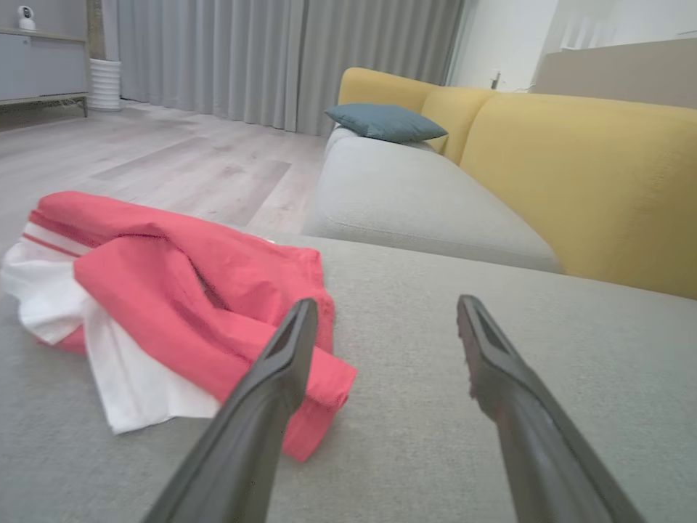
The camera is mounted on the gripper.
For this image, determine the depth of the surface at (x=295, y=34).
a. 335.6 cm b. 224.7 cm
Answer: a
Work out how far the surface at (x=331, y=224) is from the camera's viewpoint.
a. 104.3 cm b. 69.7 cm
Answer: b
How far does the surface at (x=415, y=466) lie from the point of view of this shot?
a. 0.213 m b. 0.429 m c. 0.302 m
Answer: a
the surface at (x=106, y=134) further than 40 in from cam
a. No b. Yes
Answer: b
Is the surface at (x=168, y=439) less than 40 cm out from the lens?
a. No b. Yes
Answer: b
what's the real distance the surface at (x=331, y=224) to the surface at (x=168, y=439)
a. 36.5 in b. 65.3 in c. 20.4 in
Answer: c
